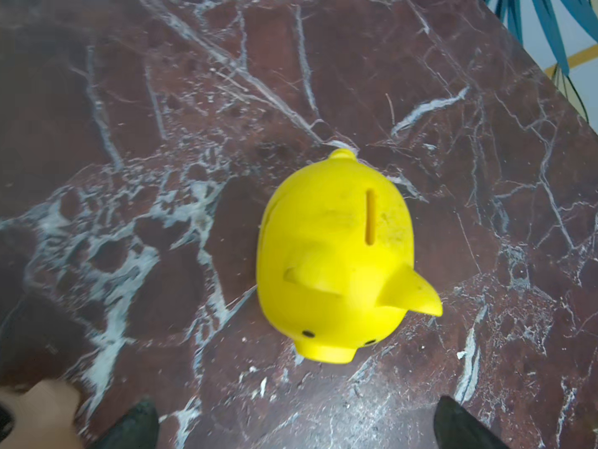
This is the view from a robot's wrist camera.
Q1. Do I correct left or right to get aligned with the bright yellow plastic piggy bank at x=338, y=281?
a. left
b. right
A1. b.

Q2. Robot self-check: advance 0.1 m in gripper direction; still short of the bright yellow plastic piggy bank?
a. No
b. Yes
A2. a.

